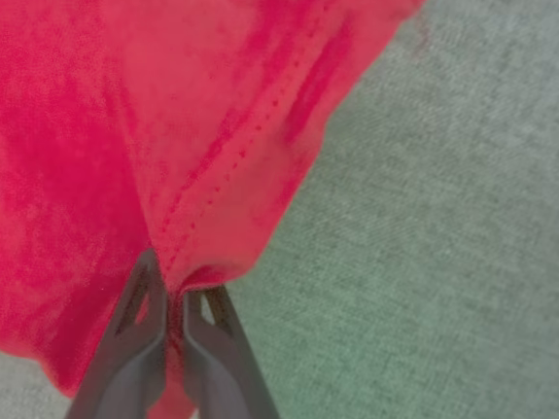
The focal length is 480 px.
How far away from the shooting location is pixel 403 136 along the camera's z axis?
0.118 meters

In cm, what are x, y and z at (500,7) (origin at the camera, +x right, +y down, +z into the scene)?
(5.0, -4.6, 12.0)

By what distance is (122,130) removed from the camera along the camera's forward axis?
0.344 feet

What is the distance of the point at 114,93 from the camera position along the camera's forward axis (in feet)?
0.341

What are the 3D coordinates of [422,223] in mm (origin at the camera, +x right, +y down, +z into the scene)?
(32, 3, 122)

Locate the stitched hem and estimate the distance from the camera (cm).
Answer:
(247,148), 10.5 cm

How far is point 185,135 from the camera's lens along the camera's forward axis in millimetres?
105

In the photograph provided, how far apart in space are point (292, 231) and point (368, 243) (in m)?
0.018

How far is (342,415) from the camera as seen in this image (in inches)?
4.92

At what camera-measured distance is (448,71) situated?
0.119 metres

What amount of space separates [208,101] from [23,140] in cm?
4.5

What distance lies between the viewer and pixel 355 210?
11.9 centimetres

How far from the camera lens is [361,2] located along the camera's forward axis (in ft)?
0.358

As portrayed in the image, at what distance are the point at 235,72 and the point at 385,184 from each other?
0.043 m

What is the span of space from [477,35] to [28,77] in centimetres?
10.5
